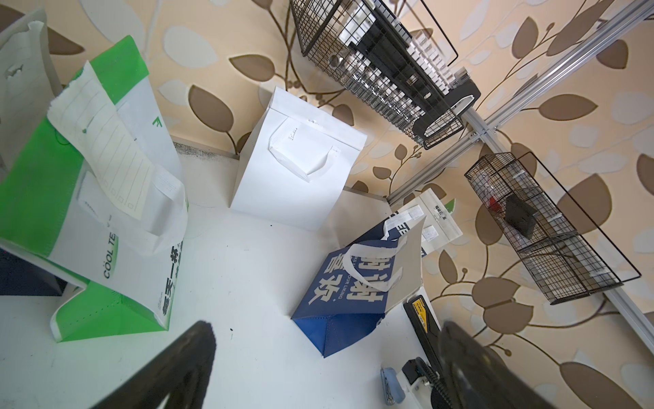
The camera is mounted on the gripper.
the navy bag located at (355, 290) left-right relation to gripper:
Right.
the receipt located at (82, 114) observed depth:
18 cm.
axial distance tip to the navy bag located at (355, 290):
24 cm.
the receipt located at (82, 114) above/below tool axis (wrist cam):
7 cm up.
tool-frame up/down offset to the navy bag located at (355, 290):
23 cm down.
